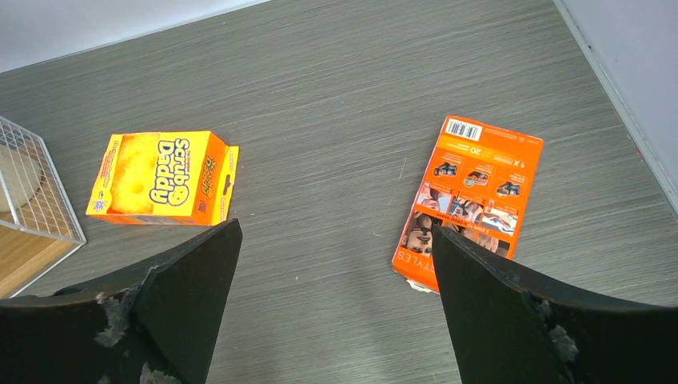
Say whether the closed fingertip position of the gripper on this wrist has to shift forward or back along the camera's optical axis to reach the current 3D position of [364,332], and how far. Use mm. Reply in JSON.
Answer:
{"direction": "forward", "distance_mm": 187}

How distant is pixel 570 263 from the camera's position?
0.329m

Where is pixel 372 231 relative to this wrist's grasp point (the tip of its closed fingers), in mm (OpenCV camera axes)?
(37, 24, 219)

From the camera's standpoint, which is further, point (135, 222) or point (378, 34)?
point (378, 34)

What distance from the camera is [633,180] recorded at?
34.6 cm

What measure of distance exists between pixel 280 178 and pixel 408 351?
0.230 metres

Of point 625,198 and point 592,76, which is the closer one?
point 625,198

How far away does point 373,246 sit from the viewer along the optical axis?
1.193 ft

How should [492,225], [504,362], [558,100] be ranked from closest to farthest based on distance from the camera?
1. [504,362]
2. [492,225]
3. [558,100]

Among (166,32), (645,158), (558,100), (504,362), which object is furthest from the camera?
(166,32)

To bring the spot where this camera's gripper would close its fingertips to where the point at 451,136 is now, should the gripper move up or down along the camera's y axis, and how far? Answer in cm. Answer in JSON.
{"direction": "up", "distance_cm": 7.7}

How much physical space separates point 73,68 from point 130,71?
0.106 m

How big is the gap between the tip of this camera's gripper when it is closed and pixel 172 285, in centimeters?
7.2

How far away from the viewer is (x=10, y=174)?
407mm

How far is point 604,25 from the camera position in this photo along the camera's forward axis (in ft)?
1.291

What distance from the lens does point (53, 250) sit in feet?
1.345

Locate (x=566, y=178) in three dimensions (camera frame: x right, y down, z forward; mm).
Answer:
(234, -15, 356)

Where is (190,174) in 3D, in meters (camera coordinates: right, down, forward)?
(-0.166, -0.020, 0.381)

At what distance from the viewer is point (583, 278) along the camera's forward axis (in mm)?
322

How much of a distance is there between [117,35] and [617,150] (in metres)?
0.698

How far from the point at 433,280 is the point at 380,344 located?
80 millimetres

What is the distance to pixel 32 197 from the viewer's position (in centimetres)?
44.0

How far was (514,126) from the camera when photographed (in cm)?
38.5

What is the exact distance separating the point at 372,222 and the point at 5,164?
1.410 feet

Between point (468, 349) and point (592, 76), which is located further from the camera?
point (592, 76)

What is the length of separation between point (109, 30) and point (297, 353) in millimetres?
556

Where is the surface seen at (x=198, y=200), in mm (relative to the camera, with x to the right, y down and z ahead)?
(-155, 8, 375)
